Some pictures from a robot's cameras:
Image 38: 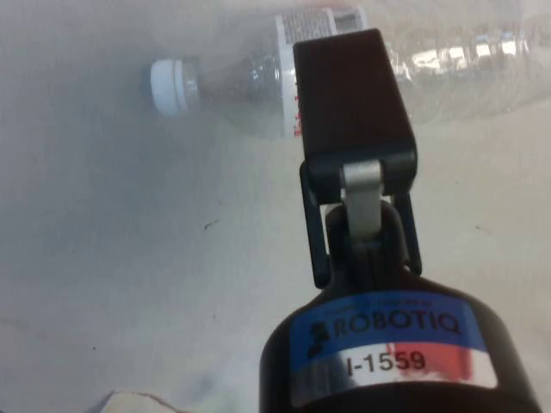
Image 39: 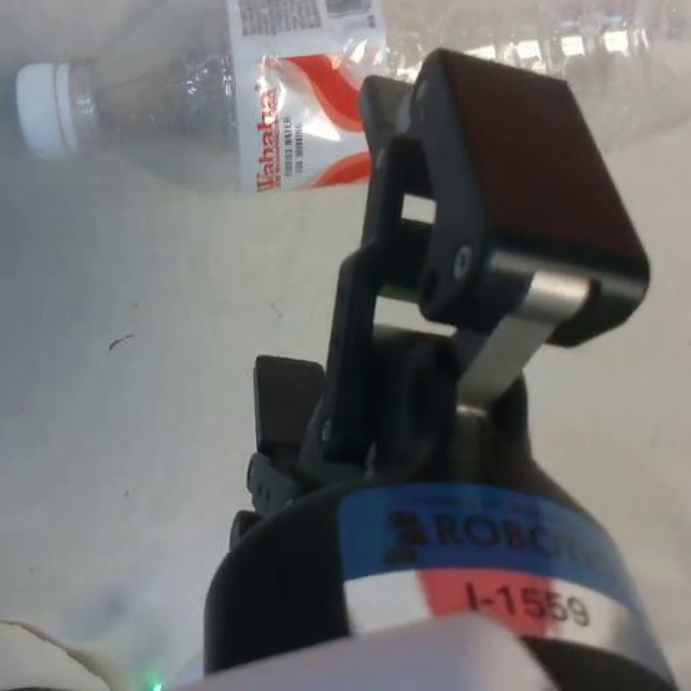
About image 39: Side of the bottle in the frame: left.
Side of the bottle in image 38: right.
